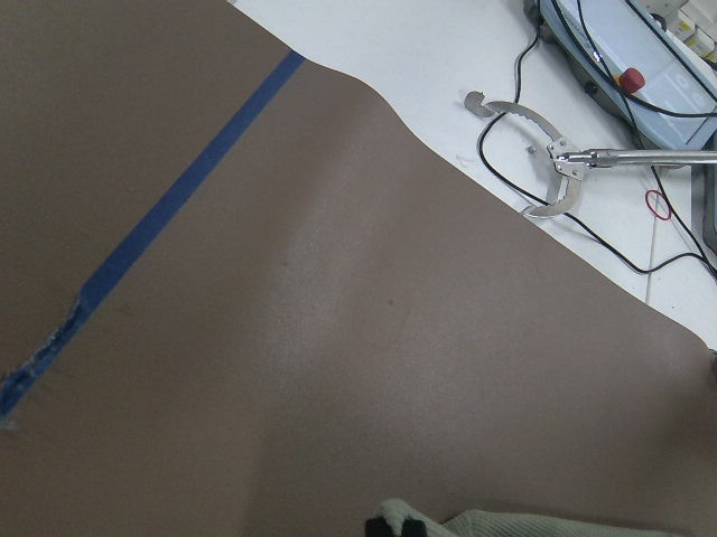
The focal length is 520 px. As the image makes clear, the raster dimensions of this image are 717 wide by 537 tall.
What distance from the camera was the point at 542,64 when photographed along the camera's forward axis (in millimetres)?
646

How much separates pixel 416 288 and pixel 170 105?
0.533 feet

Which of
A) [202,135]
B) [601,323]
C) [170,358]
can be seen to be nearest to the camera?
[170,358]

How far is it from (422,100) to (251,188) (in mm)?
309

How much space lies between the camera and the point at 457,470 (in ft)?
0.850

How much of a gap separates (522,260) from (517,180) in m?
0.224

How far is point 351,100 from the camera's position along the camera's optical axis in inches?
12.85

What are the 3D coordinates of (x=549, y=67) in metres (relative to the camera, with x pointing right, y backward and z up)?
(0.238, -0.651, 0.255)

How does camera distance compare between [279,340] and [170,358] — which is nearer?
[170,358]

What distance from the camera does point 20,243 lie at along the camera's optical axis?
0.704 ft

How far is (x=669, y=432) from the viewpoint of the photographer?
33.3 centimetres

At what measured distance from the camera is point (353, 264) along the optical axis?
0.920 feet

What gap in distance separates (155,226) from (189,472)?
4.34 inches

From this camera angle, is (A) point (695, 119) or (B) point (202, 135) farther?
(A) point (695, 119)

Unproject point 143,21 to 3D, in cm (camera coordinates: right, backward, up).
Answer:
(-11.8, -28.5, 13.7)

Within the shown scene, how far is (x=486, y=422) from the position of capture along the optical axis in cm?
27.7

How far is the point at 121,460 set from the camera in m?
0.200

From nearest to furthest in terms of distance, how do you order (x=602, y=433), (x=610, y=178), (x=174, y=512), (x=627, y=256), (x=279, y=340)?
(x=174, y=512) → (x=279, y=340) → (x=602, y=433) → (x=627, y=256) → (x=610, y=178)

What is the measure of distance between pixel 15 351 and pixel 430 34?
52.0cm

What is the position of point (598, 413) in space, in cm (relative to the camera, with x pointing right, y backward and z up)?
(14.4, -31.3, -8.6)

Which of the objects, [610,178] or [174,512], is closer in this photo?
[174,512]

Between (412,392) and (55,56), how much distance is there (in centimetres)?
24.3

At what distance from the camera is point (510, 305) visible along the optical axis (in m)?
0.317
